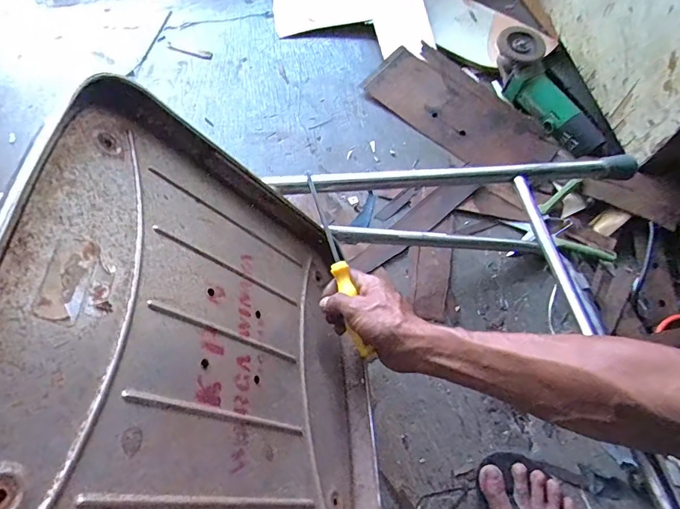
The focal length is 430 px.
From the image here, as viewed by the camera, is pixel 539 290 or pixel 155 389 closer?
pixel 155 389

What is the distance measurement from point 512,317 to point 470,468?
0.229 metres

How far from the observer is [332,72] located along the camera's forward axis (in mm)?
839

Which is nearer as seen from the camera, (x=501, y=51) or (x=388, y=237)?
(x=388, y=237)

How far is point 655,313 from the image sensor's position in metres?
0.667

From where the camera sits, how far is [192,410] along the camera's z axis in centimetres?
31.8

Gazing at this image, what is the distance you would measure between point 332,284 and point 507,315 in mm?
322

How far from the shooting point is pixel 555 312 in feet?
2.198

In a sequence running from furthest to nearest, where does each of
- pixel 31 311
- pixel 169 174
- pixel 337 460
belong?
pixel 337 460, pixel 169 174, pixel 31 311

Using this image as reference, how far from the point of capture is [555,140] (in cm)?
76.2

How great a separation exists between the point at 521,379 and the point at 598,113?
0.602 meters

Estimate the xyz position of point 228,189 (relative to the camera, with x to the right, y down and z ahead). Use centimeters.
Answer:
(-12.3, -7.1, 47.2)

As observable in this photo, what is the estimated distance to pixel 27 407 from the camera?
236 mm

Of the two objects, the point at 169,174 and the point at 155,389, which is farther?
the point at 169,174

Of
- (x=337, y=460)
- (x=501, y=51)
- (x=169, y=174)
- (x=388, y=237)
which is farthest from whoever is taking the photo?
(x=501, y=51)

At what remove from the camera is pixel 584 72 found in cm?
76.2

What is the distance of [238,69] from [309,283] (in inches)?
21.26

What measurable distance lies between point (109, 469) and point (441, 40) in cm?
94.2

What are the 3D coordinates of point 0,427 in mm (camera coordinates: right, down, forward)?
(-176, 89, 222)

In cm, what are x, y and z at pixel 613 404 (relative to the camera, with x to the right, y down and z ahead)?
(20.4, 11.2, 32.1)

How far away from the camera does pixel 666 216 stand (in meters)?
0.683

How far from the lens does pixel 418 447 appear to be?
59.6 centimetres

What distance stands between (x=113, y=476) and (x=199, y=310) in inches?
5.41
